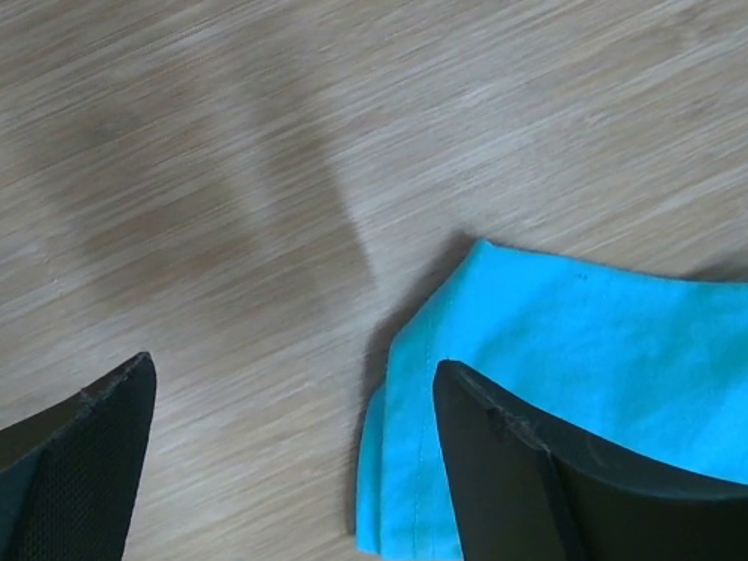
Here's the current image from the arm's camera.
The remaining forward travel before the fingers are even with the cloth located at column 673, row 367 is 2.2 centimetres.
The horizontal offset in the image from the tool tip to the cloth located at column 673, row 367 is 12.3 centimetres to the right.
